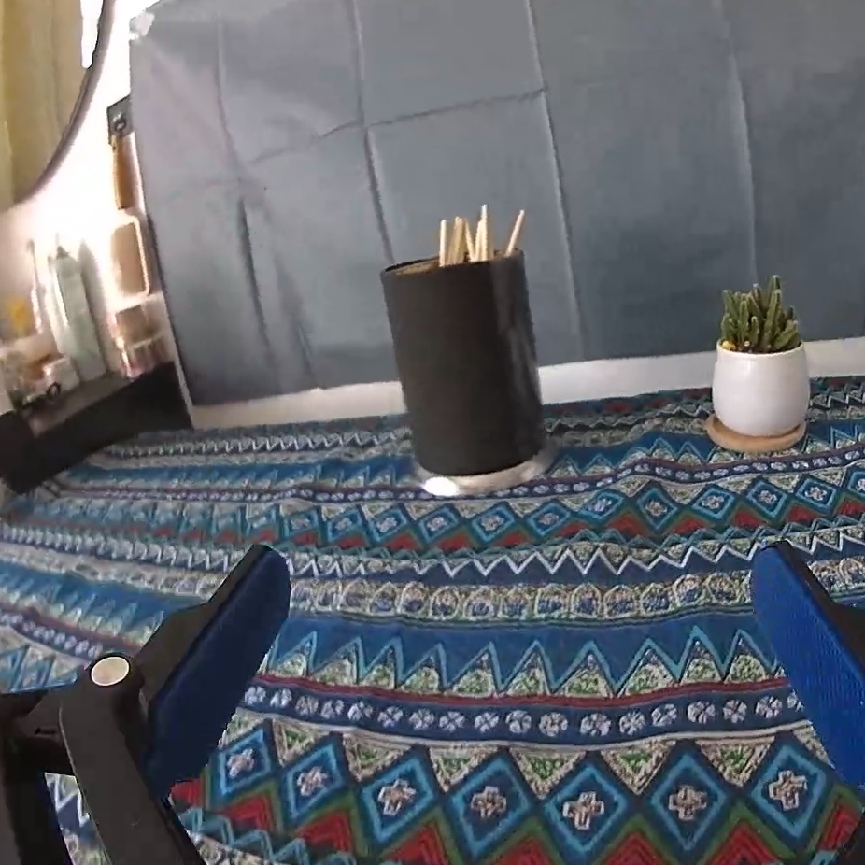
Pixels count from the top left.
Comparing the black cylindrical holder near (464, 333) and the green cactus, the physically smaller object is the green cactus.
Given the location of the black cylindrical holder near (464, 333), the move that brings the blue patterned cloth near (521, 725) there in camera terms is 4cm left, 18cm up and 18cm forward.
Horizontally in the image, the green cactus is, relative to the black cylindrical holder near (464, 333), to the right.
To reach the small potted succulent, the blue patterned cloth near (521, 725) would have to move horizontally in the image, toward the right.
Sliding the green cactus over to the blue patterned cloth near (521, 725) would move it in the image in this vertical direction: down.
